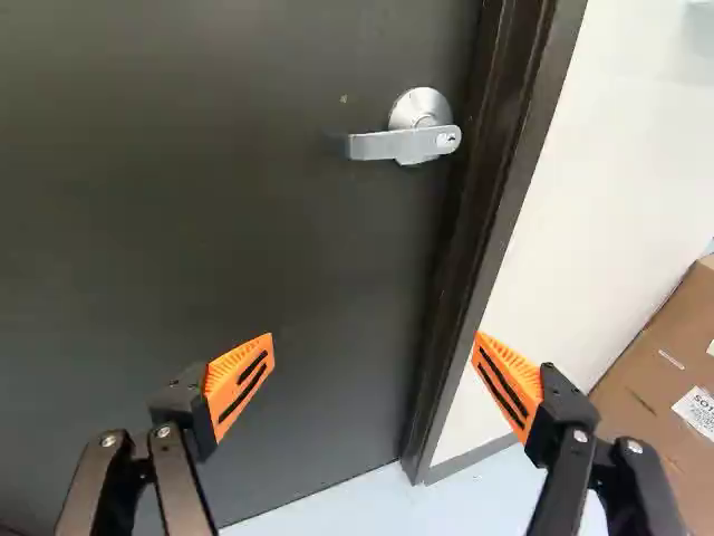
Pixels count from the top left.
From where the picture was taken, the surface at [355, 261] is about 0.402 m away.
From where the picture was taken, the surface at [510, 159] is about 0.296 m away.
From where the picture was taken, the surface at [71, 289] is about 0.296 m away.
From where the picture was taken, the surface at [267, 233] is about 0.335 m away.
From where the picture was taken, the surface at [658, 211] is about 0.482 m away.
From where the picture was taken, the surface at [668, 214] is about 0.502 m away.
